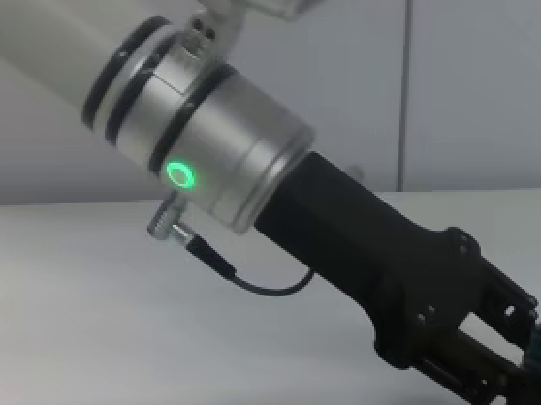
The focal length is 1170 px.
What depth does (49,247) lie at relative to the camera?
0.744 meters

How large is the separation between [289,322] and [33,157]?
10.48 inches

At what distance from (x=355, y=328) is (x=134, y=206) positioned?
25.2cm

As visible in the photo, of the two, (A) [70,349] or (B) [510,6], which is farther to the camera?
(B) [510,6]

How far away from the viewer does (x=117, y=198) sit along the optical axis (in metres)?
0.836

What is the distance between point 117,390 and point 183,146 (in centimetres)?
15.2

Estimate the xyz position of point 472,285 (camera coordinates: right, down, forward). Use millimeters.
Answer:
(84, 35, 483)

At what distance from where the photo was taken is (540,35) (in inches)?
32.68

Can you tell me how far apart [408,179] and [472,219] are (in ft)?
0.251

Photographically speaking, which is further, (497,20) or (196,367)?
(497,20)

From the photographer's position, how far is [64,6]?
46.2 centimetres

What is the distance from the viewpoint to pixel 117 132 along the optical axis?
1.537 ft

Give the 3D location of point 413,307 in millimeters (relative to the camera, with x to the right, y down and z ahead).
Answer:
(59, 43, 476)

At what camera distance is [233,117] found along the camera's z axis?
462 millimetres

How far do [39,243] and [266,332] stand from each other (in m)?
0.196

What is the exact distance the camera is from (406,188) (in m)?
0.862

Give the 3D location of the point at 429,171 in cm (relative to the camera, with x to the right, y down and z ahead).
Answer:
(11.7, -2.3, 86.3)

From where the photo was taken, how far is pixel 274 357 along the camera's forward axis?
0.593 m

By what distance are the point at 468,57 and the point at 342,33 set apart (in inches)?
3.70

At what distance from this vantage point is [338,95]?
32.64 inches

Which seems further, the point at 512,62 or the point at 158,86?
the point at 512,62
